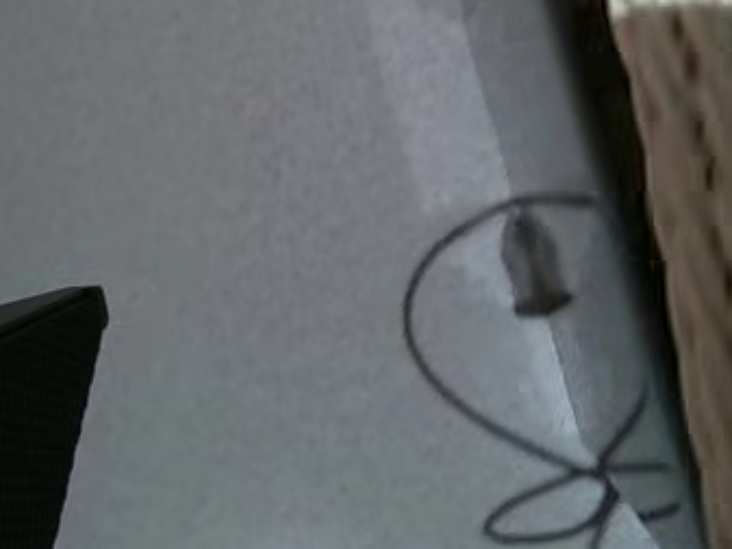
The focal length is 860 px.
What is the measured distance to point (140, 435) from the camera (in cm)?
61.1

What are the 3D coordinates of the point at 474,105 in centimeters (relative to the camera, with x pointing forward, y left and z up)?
(53.1, -6.8, 10.7)

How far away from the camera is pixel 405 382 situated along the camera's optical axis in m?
0.551

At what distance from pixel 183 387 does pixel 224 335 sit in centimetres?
4.9

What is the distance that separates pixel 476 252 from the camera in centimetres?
53.4

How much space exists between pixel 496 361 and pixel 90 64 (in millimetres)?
367

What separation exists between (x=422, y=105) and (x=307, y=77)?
83 millimetres

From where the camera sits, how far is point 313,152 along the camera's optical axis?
1.864ft

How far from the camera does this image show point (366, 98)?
21.87 inches

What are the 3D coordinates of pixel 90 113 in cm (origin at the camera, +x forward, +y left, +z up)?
(62.5, 20.4, 12.0)

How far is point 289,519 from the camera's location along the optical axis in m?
0.577

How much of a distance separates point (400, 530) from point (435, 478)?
4.2cm

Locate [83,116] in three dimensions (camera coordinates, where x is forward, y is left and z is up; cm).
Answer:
(62.8, 21.0, 11.8)

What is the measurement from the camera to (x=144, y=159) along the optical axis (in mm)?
609

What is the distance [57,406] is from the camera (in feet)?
0.326

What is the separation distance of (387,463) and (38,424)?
1.558 ft

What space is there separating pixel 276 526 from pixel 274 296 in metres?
0.155

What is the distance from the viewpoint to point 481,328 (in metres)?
0.534
